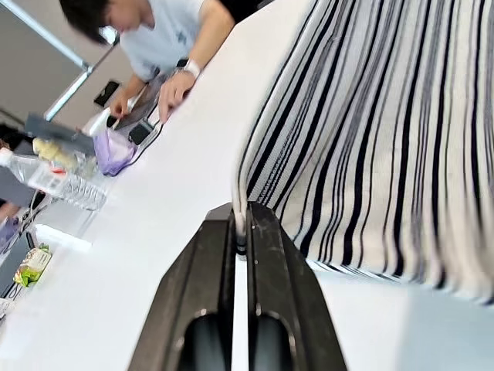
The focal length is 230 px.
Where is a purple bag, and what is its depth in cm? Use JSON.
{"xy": [113, 150], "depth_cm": 63.2}
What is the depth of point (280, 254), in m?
0.064
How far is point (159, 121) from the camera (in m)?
0.696
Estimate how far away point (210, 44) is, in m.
0.724
